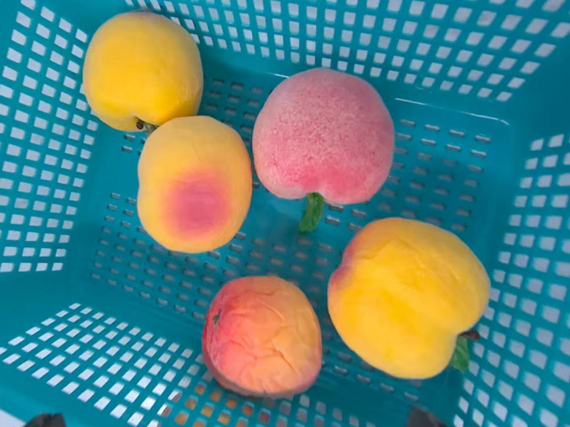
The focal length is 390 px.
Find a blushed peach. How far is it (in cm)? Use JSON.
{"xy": [264, 347], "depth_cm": 21.0}
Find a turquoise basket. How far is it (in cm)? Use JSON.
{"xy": [568, 63], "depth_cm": 18.7}
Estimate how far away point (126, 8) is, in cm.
27.0
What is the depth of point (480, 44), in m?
0.20
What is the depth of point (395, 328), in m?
0.20
